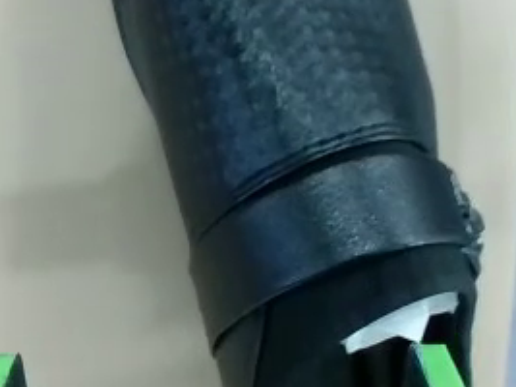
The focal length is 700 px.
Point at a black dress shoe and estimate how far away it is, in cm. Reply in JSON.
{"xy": [265, 20], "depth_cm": 16.2}
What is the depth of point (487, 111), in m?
0.25
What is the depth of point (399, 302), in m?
0.14
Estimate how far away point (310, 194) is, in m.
0.14
